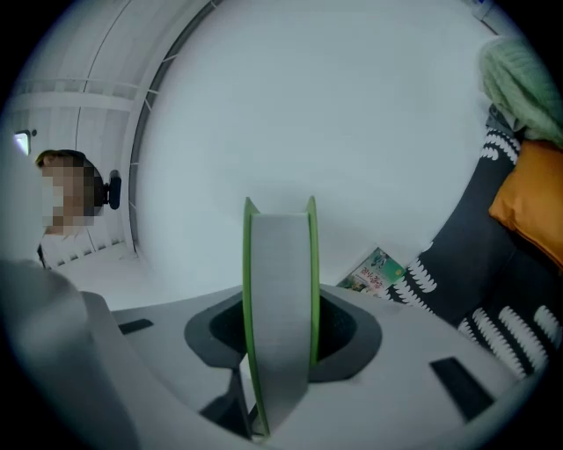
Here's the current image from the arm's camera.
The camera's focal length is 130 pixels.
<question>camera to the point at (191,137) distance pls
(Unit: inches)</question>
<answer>18.1</answer>
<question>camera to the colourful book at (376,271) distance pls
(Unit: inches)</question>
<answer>13.2</answer>
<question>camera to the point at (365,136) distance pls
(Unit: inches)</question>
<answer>11.6</answer>
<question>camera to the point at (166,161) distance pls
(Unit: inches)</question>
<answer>20.5</answer>
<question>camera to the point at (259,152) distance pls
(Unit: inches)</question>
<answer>16.0</answer>
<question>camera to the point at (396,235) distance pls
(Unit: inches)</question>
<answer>12.3</answer>
